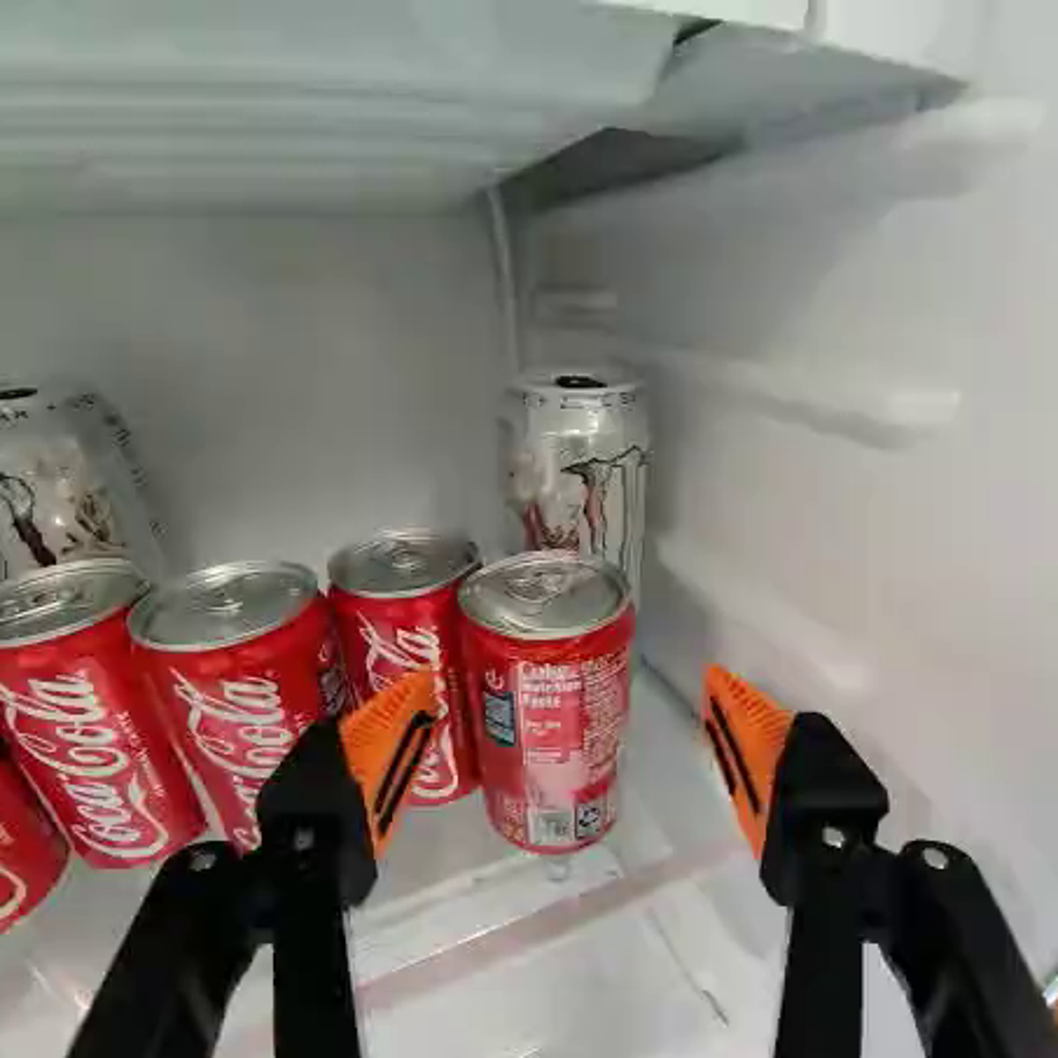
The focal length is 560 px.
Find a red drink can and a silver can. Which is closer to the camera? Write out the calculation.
Red drink can: at (547, 713), depth ≈ 17.6 cm
Silver can: at (582, 479), depth ≈ 21.7 cm
Comparison: 17.6 < 21.7
Closer to the camera: red drink can
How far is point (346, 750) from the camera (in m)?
0.141
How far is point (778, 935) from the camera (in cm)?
25.4
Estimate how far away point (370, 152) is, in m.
0.166
